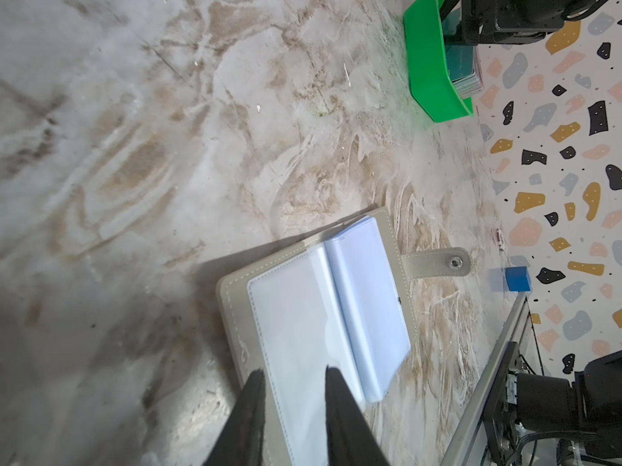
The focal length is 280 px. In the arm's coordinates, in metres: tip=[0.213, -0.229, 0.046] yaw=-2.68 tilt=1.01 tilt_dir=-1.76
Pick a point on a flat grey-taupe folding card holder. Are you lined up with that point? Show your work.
Flat grey-taupe folding card holder: pixel (235, 311)
Going straight down, the gripper lands at: (232, 375)
Error right in the image: about -0.007 m
Error up in the image: about 0.025 m
Image right, in the arm's axes = (cos(yaw), sin(yaw)) = (cos(-2.68), sin(-2.68)) = (-0.895, -0.445)
Image up, in the arm's axes = (-sin(yaw), cos(yaw)) = (0.445, -0.895)
Move = error right * image right + error up * image up = -0.007 * (-0.895, -0.445) + 0.025 * (0.445, -0.895) = (0.017, -0.019) m
Target = tip + move = (0.213, -0.229) + (0.017, -0.019) = (0.230, -0.248) m
Distance to move = sqrt(0.017^2 + (-0.019)^2) = 0.025 m
Lined up (within 0.02 m)? 0.025 >= 0.02, so no
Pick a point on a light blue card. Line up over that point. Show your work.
Light blue card: pixel (370, 294)
Going straight down, the gripper lands at: (232, 375)
Error right in the image: about 0.092 m
Error up in the image: about 0.034 m
Image right, in the arm's axes = (cos(yaw), sin(yaw)) = (cos(-2.68), sin(-2.68)) = (-0.895, -0.445)
Image up, in the arm's axes = (-sin(yaw), cos(yaw)) = (0.445, -0.895)
Move = error right * image right + error up * image up = 0.092 * (-0.895, -0.445) + 0.034 * (0.445, -0.895) = (-0.067, -0.071) m
Target = tip + move = (0.213, -0.229) + (-0.067, -0.071) = (0.146, -0.300) m
Distance to move = sqrt((-0.067)^2 + (-0.071)^2) = 0.098 m
Already lined up (within 0.02 m)? 0.098 >= 0.02, so no
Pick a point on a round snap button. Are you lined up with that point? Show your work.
Round snap button: pixel (453, 263)
Going straight down, the gripper lands at: (232, 375)
Error right in the image: about 0.161 m
Error up in the image: about 0.056 m
Image right, in the arm's axes = (cos(yaw), sin(yaw)) = (cos(-2.68), sin(-2.68)) = (-0.895, -0.445)
Image up, in the arm's axes = (-sin(yaw), cos(yaw)) = (0.445, -0.895)
Move = error right * image right + error up * image up = 0.161 * (-0.895, -0.445) + 0.056 * (0.445, -0.895) = (-0.119, -0.122) m
Target = tip + move = (0.213, -0.229) + (-0.119, -0.122) = (0.094, -0.351) m
Distance to move = sqrt((-0.119)^2 + (-0.122)^2) = 0.170 m
Lined up (within 0.02 m)? 0.170 >= 0.02, so no
